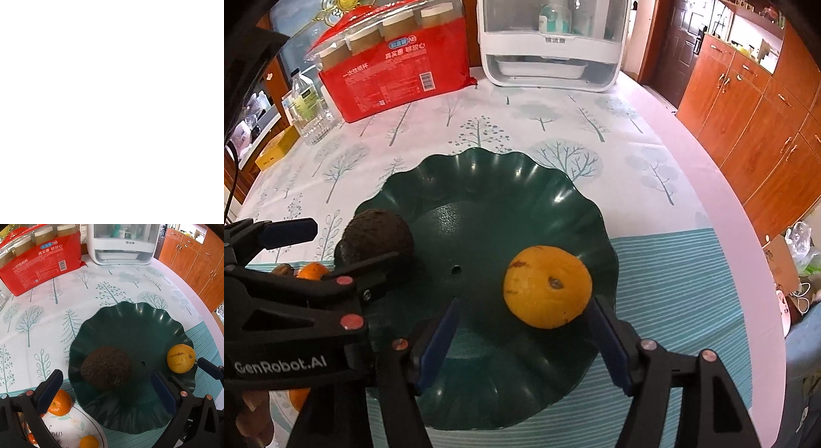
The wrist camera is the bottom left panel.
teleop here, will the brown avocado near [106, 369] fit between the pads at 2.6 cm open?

no

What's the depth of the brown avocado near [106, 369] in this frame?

12.1 cm

